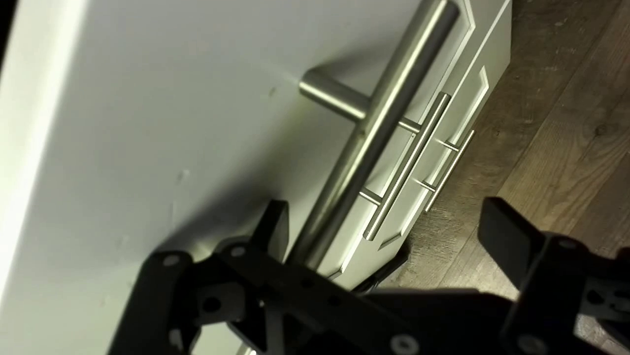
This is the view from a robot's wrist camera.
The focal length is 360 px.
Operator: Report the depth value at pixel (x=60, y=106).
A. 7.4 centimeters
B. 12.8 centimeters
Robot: A
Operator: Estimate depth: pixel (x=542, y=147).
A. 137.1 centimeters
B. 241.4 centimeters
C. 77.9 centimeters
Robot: C
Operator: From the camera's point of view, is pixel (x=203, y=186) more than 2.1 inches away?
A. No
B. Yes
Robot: B
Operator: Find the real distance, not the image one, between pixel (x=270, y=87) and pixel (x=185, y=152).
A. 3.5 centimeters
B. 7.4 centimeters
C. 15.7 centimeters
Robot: A
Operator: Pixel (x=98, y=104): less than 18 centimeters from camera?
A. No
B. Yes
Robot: B
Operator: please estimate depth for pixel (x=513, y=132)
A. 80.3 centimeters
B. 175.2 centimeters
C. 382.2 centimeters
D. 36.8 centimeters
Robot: A
